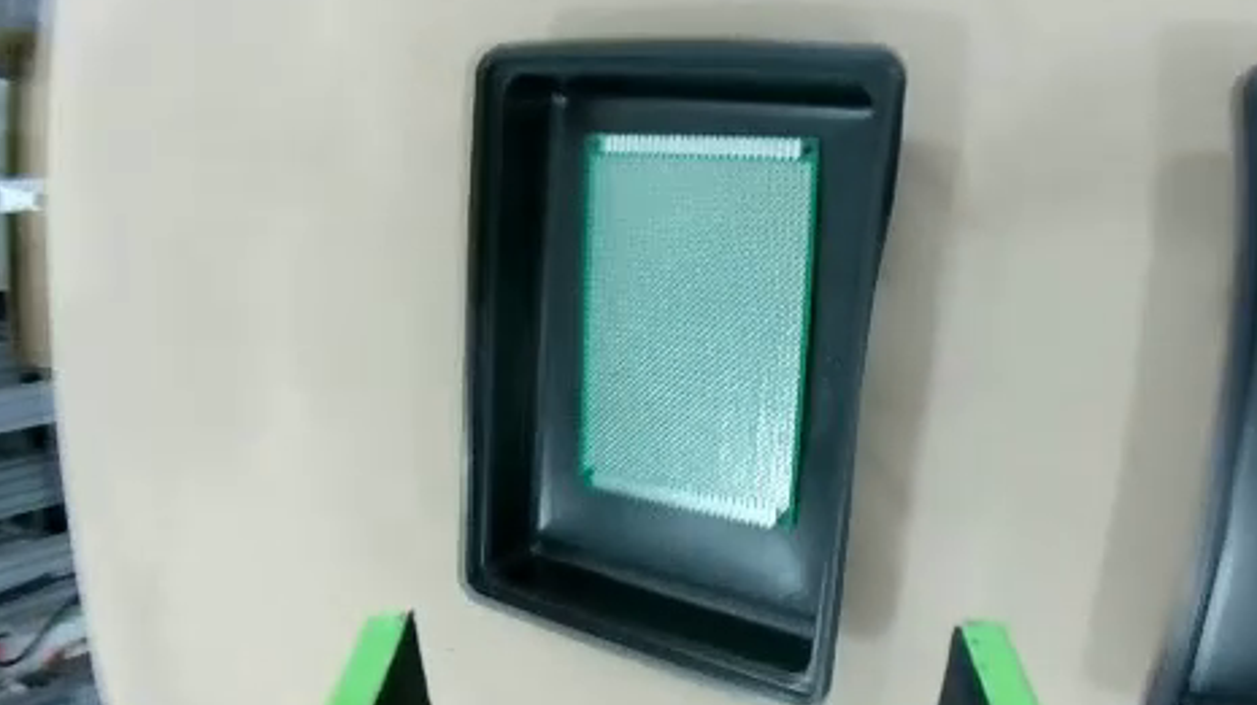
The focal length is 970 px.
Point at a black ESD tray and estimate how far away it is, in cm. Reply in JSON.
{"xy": [720, 601], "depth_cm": 31.7}
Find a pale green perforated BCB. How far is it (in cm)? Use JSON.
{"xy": [698, 290], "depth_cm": 30.3}
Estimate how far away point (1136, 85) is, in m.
0.23
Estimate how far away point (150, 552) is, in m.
0.50
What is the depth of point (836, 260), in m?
0.28
